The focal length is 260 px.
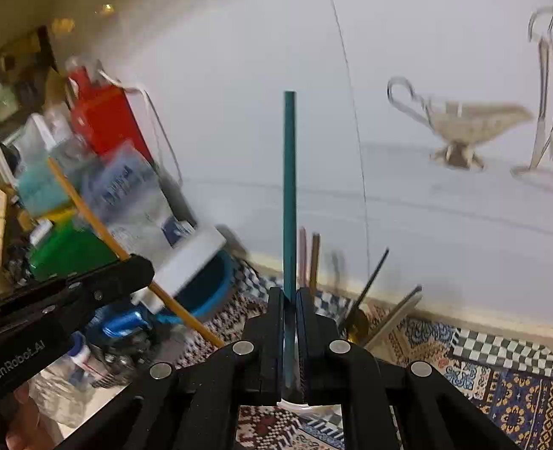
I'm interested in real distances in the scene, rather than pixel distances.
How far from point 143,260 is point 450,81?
0.254 meters

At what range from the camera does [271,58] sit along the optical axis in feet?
0.748

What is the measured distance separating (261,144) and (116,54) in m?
0.352

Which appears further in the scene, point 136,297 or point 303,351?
point 136,297

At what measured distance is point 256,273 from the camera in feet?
1.558

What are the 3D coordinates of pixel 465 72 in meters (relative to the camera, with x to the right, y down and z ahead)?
(0.146, -0.121, 0.139)

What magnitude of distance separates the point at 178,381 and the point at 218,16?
319mm

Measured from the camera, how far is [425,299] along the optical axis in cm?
31.3

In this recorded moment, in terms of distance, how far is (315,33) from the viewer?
0.188 meters

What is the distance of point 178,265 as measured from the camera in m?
0.345

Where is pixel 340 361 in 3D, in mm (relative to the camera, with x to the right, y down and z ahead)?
(19, 42, 71)

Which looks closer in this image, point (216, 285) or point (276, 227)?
point (276, 227)

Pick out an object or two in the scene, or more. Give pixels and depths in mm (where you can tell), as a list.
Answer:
- patterned cloth (505, 384)
- green box (67, 248): 350 mm
- gravy boat (466, 125): 165 mm
- orange stick (93, 218)
- teal stick (289, 189)

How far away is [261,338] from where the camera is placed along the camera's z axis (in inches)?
3.26

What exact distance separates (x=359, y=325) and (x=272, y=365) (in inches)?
7.02

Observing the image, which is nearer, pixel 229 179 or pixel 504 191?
pixel 504 191

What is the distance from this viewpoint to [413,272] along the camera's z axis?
0.299m

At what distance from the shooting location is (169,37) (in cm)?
26.6
